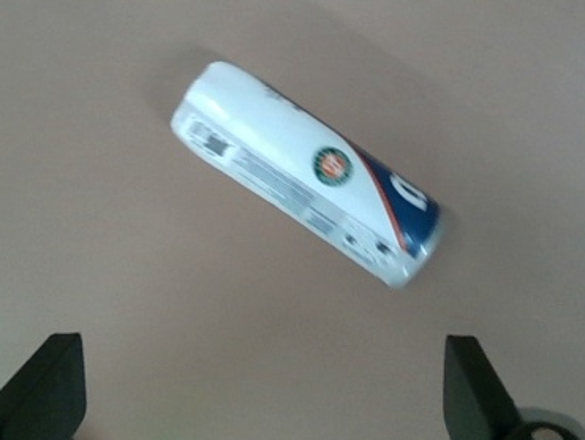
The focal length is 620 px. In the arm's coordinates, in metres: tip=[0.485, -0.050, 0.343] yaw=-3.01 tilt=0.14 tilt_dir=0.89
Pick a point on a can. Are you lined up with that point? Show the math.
Can: at (231, 119)
Where the gripper would land: (329, 147)
Error right in the image ~ -0.068 m
Error up in the image ~ 0.025 m
Image right, in the arm's axes = (cos(yaw), sin(yaw)) = (cos(-3.01), sin(-3.01)) = (-0.991, -0.131)
Image up, in the arm's axes = (-sin(yaw), cos(yaw)) = (0.131, -0.991)
Move = error right * image right + error up * image up = -0.068 * (-0.991, -0.131) + 0.025 * (0.131, -0.991) = (0.071, -0.016) m
New position = tip + move = (0.485, -0.050) + (0.071, -0.016) = (0.556, -0.066) m
Length of the move = sqrt(0.071**2 + (-0.016)**2) = 0.073 m
Lined up (within 0.02 m)? 0.073 >= 0.02, so no
